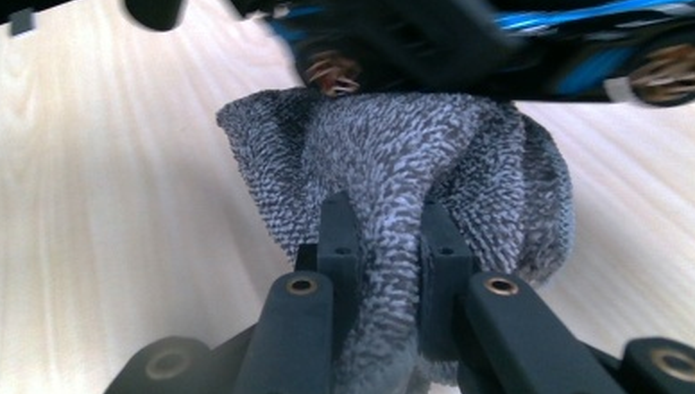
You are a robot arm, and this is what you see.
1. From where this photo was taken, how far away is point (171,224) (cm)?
Close to 20.6 centimeters.
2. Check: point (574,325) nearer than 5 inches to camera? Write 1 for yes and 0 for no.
0
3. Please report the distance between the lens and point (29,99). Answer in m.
0.295 meters from the camera.
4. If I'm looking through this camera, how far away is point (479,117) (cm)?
The camera is 9.3 centimeters from point (479,117).
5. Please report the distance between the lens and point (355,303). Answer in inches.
Depth: 2.9 inches.
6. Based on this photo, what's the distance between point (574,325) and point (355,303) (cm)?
It comes to 12.2 centimeters.
